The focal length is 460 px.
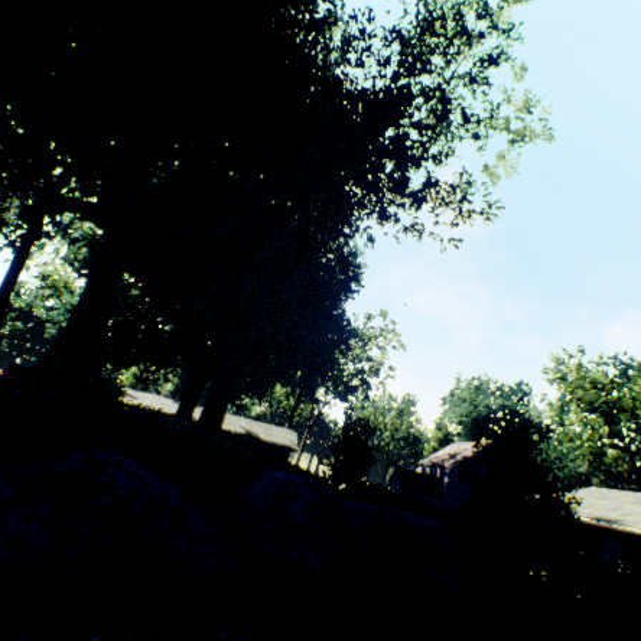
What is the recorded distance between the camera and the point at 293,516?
1164cm

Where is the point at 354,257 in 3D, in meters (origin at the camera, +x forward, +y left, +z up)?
(37.78, -2.86, 5.09)

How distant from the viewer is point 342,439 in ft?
125

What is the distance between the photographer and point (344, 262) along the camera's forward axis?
3667cm

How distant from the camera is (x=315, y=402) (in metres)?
61.5

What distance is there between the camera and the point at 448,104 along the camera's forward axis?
15646 millimetres

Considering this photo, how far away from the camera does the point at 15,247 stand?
30529mm

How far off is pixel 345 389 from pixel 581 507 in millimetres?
39968

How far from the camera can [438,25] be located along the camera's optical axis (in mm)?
17863

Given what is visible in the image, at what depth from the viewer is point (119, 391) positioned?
681 inches

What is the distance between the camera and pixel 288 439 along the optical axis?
165 feet

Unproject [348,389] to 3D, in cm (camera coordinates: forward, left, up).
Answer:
(6346, -401, -954)

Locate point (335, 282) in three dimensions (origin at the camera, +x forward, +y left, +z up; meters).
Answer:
(37.71, -1.32, 3.07)
